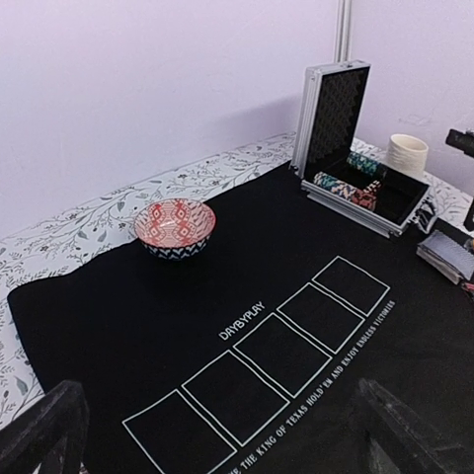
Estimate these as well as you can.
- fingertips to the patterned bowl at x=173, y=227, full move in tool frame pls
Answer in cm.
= left: 7.1 / down: 13.2 / forward: 41.8
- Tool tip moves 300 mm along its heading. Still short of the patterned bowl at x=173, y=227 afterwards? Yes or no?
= yes
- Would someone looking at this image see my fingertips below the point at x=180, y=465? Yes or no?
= no
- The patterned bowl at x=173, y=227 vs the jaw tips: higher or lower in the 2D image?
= higher
